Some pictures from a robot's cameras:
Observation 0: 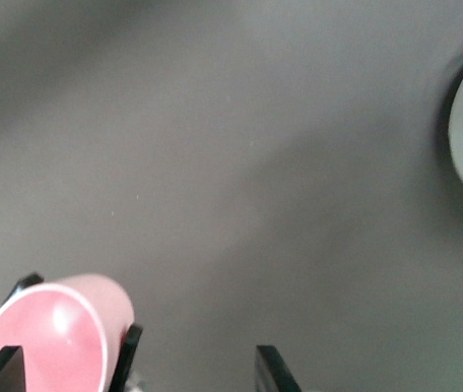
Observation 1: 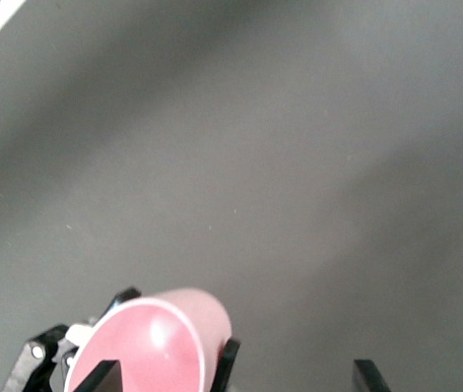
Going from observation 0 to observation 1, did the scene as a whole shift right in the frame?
yes

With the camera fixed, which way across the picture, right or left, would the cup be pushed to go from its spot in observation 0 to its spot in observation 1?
right

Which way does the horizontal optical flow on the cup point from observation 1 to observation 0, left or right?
left

